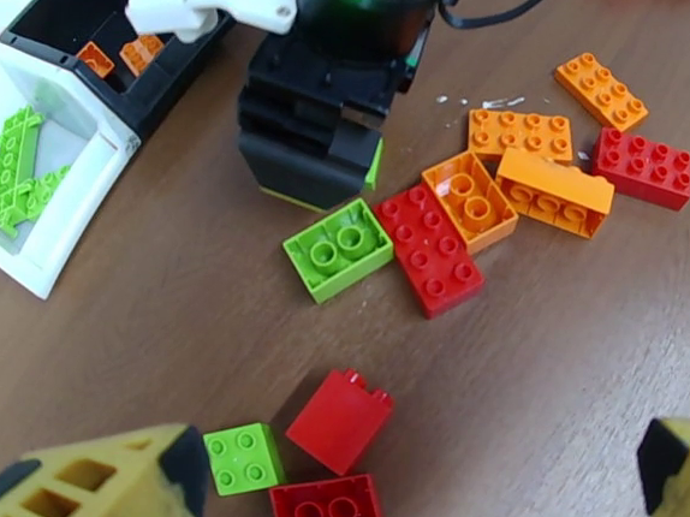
Q: If a marble started at the black bin at 81,6 and rolled straight toward the left edge of the photo, would it cross the photo's centre line?
(A) yes
(B) no
A: B
Q: If a robot misplaced the green square brick at 244,459 onto the orange brick at 602,94's location, which direction in the image fixes it, left or right?
(A) right
(B) left
A: B
Q: Held up as a printed transparency and seen from its printed side, which side of the green square brick at 244,459 would the orange brick at 602,94 be on, right or left?
(A) right
(B) left
A: A
Q: Sweeping upward from the bottom border of the picture, would the green square brick at 244,459 be reached before the orange brick at 602,94?
(A) yes
(B) no
A: A
Q: If the camera's view of one object were obstructed by the other after lining them up, which would be getting obstructed, the orange brick at 602,94 or the green square brick at 244,459?
(A) the orange brick
(B) the green square brick
A: A
